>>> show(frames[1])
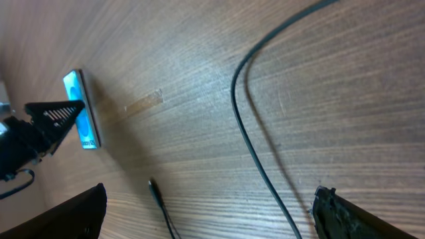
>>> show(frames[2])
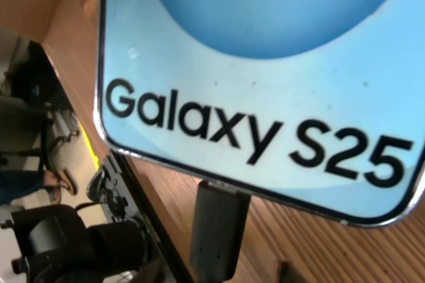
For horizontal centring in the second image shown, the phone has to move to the left.
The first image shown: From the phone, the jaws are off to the right as seen in the photo.
